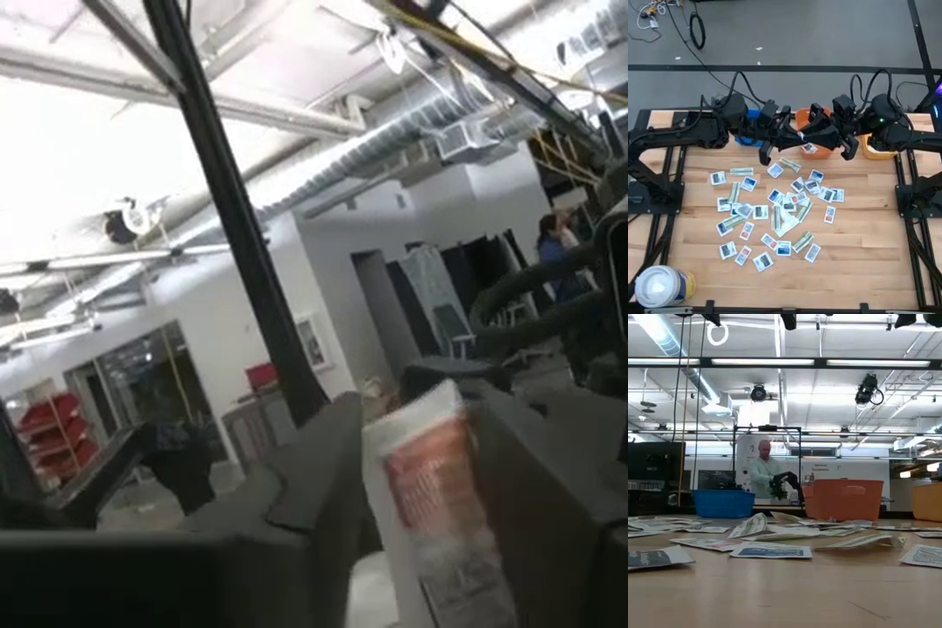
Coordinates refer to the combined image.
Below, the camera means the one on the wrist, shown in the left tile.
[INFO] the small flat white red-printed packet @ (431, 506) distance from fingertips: 18 mm
